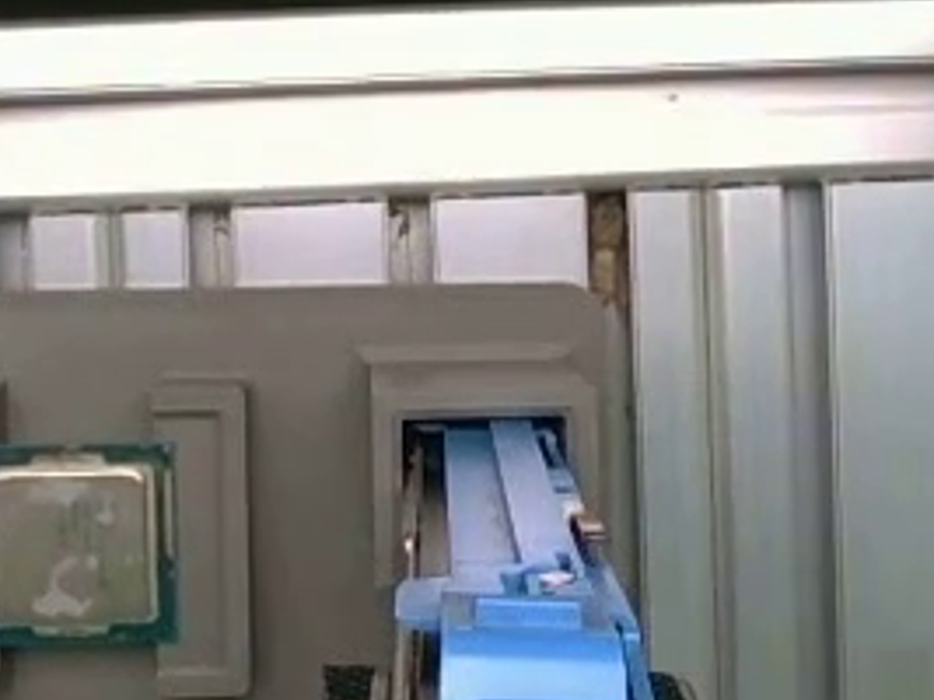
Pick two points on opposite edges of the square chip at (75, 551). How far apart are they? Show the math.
Real size ≈ 3.6 cm
Edges: (75, 449), (75, 642)
Size in the image = 642 - 449 = 193 px
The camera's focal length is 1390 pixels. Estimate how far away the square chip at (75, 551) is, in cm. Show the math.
Distance = focal length · real size / size in the image = 1390 · 3.6 / 193 = 25.9 cm
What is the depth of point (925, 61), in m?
0.28
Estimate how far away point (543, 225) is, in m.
0.28
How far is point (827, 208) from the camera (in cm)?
28.3
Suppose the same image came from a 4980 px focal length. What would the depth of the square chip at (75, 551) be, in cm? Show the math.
Distance = focal length · real size / size in the image = 4980 · 3.6 / 193 = 92.9 cm
